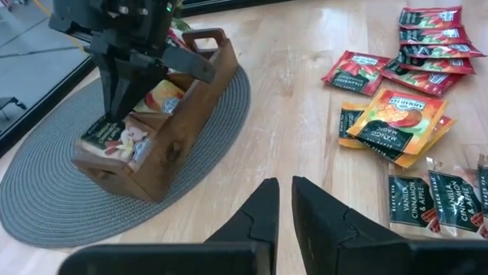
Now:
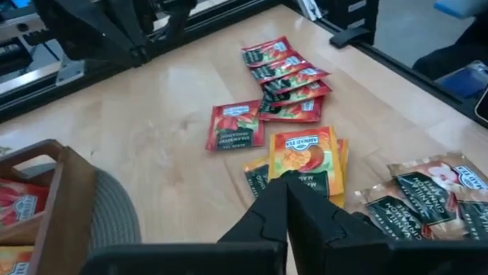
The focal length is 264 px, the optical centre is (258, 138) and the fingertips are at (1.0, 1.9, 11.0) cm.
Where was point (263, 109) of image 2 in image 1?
[390, 67]
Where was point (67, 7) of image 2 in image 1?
out of view
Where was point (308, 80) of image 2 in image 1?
[454, 55]
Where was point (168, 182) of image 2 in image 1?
[281, 93]
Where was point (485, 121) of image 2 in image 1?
out of view
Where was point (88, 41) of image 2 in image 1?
out of view
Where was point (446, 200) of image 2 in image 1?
out of view
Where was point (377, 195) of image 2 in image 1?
[448, 171]
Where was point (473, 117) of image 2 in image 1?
out of view
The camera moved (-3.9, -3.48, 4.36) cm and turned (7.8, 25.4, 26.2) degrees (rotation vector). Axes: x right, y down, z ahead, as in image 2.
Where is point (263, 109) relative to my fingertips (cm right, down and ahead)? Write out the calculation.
Same point in image 1: (390, 67)
Lens distortion: small
With the camera's turn undone = (390, 67) rotated by (-7.8, -25.4, -26.2) degrees = (234, 88)
Parallax in x = 234 - 263 = -29 px
Pixels from centre = 234 - 258 = -24 px
Depth = (focal length * move right - pixels from centre * move ahead) / parallax = (264 * (-3.9) - (-24) * 4.36) / (-29) = (-1029.6 - (-104.64)) / (-29) = -924.96 / (-29) = 31.9 cm
Right of the camera = (x - centre x) * depth / focal length = (263 - 258) * 31.9 / 264 = 0.6 cm
Down from the camera = (y - centre y) * depth / focal length = (109 - 138) * 31.9 / 264 = -3.5 cm
From the fingertips = (right, down, depth) - fingertips = (0.6, -3.5, 31.9) - (1.0, 1.9, 11.0) = (-0.4, -5.4, 20.9) cm
Between the fingers? no
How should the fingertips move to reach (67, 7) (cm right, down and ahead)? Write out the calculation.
Same point in image 1: out of view, so can't triangulate
Depth by eye: about 17.5 cm
Right of the camera: about -12.8 cm
Down from the camera: about -8.8 cm
From the fingertips = (right, down, depth) - fingertips = (-12.8, -8.8, 17.5) - (1.0, 1.9, 11.0) = (-13.8, -10.7, 6.5) cm
Between the fingers? no
